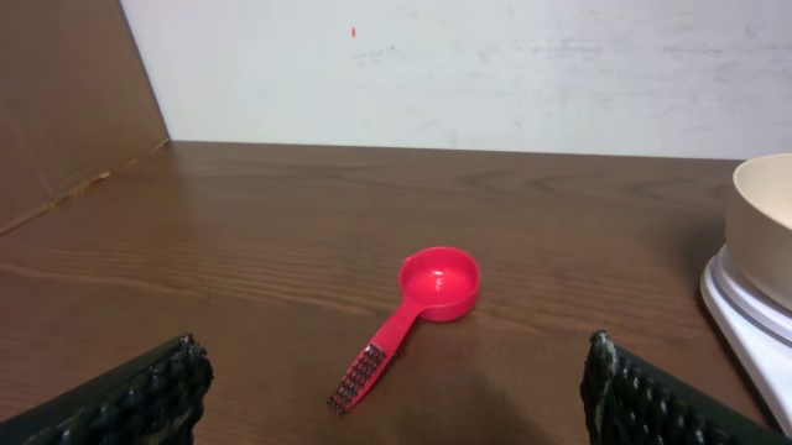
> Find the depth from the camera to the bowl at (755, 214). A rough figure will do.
10 inches.
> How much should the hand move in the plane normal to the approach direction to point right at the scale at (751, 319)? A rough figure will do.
Right: 9 inches, down: 4 inches.
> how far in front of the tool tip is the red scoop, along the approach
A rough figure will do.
9 inches.
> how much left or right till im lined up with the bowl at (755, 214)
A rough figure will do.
Right: 9 inches.
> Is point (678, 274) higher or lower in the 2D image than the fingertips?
Higher.
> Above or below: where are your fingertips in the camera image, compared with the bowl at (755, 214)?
Below.
